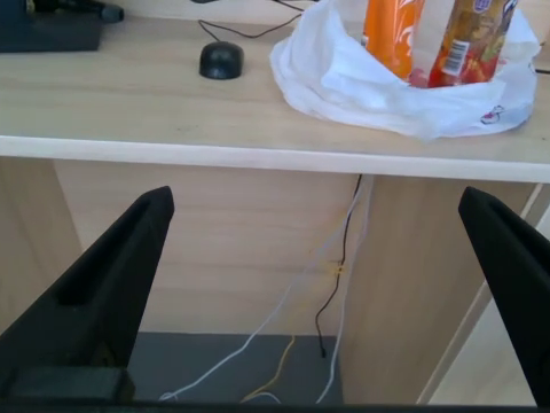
viewer distance to the spot at pixel (323,207) (cm)	91
estimated depth of the bag at pixel (407,86) (cm)	27
farther of the spot at pixel (523,111) and the spot at pixel (91,220)	spot at pixel (91,220)
depth of the spot at pixel (330,235) (cm)	95
distance between the bag at pixel (407,86) and the spot at pixel (323,207) (cm)	65
estimated depth of the spot at pixel (448,351) (cm)	50
distance from camera to the spot at pixel (343,310) (cm)	109
